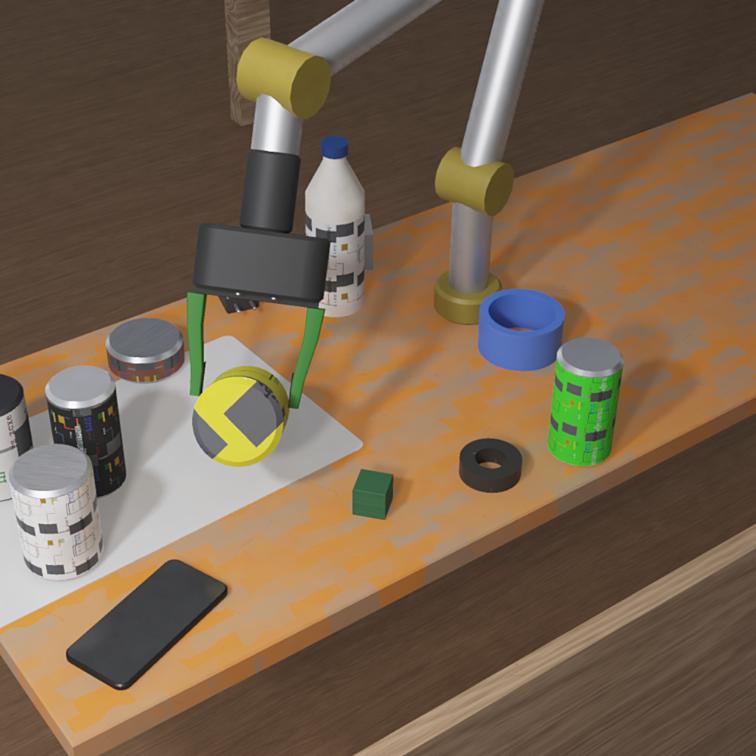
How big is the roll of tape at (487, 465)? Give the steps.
True span ≈ 6.2 cm
Edges: (459, 465), (521, 465)
Span in pixels = 521 - 459 = 62 px
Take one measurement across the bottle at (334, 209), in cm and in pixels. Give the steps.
True span ≈ 21.6 cm
Edges: (334, 136), (334, 316)
Span in pixels = 316 - 136 = 180 px
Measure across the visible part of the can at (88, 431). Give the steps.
True span ≈ 6.5 cm
Edges: (52, 436), (120, 428)
Span in pixels = √((120 - 52)² + (436 - 428)²) = 68 px
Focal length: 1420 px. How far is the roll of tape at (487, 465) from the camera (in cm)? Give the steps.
Distance from the camera = focal length · true span / span in pixels = 1420 · 6.2 / 62 = 142.0 cm
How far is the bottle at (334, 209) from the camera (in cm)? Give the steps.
Distance from the camera = focal length · true span / span in pixels = 1420 · 21.6 / 180 = 170.4 cm
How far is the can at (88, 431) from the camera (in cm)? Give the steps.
Distance from the camera = focal length · true span / span in pixels = 1420 · 6.5 / 68 = 135.7 cm
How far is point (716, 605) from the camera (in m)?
1.169
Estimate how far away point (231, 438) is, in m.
1.319
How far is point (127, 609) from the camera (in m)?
1.281
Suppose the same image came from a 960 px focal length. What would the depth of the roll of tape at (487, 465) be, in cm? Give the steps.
Distance from the camera = focal length · true span / span in pixels = 960 · 6.2 / 62 = 96.0 cm
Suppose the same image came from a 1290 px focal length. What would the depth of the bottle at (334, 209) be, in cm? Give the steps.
Distance from the camera = focal length · true span / span in pixels = 1290 · 21.6 / 180 = 154.8 cm
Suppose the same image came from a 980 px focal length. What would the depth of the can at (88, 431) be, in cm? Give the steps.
Distance from the camera = focal length · true span / span in pixels = 980 · 6.5 / 68 = 93.7 cm
